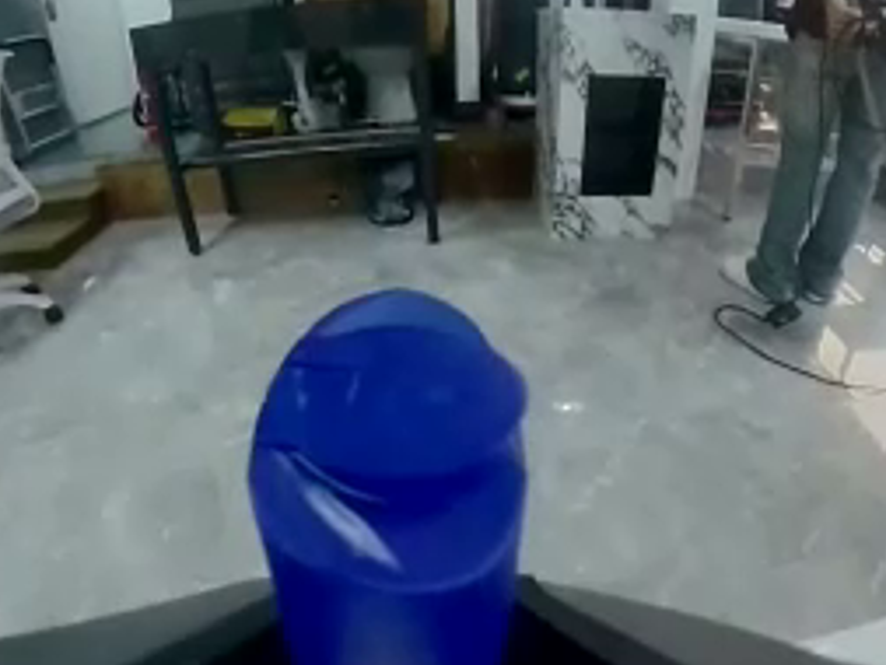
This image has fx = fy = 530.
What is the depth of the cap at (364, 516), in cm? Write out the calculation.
Actual size ~ 3.5 cm
Edge pixels: (257, 516), (520, 516)
Size in the image = 520 - 257 = 263 px
Depth = focal length * actual size / size in the image = 530 * 3.5 / 263 = 7.1 cm
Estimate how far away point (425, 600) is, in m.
0.063
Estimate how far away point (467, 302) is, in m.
1.555
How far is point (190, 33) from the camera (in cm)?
153.8
